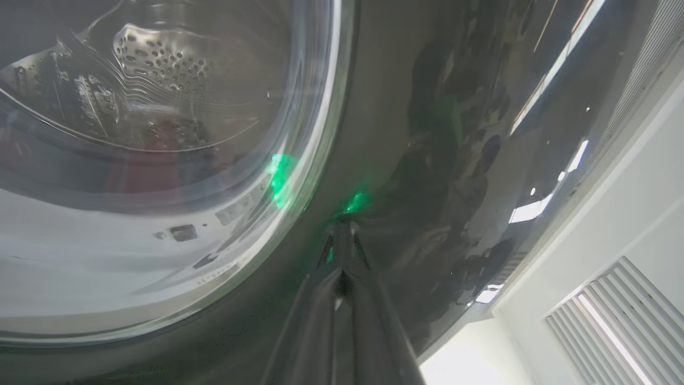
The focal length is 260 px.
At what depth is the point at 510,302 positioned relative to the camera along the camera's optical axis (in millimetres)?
2368

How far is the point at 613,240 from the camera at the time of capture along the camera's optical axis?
160.0 centimetres

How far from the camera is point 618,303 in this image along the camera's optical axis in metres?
1.592

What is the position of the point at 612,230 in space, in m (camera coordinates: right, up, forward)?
(1.726, -0.154, 1.605)

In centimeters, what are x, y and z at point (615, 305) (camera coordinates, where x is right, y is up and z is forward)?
(176.5, -64.3, 160.6)

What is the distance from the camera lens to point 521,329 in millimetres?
2258

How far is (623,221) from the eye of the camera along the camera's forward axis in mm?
1545

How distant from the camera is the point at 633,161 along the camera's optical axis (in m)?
1.461

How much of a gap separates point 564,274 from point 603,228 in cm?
44.5

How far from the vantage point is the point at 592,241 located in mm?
1720

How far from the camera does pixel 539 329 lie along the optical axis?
210.1cm

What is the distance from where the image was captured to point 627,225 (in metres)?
1.525

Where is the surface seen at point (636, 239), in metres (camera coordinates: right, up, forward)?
(1.757, -0.198, 1.475)
